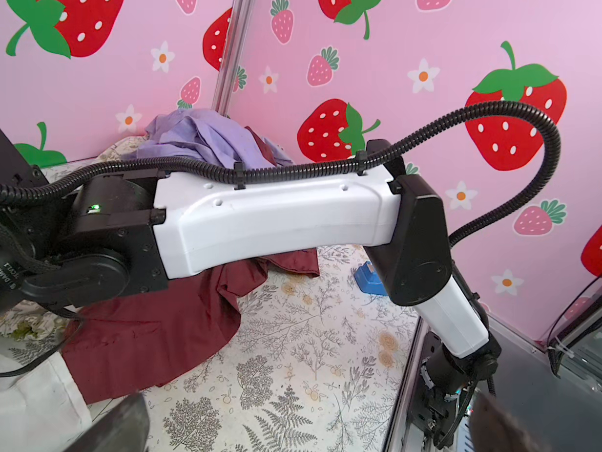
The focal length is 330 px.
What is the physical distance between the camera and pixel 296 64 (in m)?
0.778

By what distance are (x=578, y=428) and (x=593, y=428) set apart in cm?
4.4

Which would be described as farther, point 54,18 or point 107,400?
point 54,18

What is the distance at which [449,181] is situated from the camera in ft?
2.291

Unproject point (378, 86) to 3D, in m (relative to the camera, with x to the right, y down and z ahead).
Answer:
(0.171, -0.286, 0.703)

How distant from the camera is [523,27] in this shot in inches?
21.73

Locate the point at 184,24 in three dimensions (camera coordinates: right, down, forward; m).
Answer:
(-0.258, -0.420, 0.731)

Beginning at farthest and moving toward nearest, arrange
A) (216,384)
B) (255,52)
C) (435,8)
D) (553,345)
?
(255,52) → (553,345) → (435,8) → (216,384)

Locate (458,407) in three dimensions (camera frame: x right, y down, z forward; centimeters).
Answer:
(23.8, 25.5, 48.8)

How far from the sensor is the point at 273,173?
0.734 ft

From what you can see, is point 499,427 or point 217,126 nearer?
point 499,427

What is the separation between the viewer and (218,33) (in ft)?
2.716

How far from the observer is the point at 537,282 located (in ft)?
2.237

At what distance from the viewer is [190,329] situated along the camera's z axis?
1.443ft

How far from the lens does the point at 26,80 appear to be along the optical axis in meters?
0.532

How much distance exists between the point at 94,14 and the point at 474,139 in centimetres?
73.3

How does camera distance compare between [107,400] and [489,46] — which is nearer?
[107,400]

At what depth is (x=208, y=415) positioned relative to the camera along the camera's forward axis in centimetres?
39.0

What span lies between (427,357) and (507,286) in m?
0.304

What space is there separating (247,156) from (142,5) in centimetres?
35.2

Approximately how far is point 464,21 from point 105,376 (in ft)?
2.503

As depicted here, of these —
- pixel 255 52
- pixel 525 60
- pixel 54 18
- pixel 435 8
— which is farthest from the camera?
pixel 255 52

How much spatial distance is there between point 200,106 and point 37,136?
0.406 meters
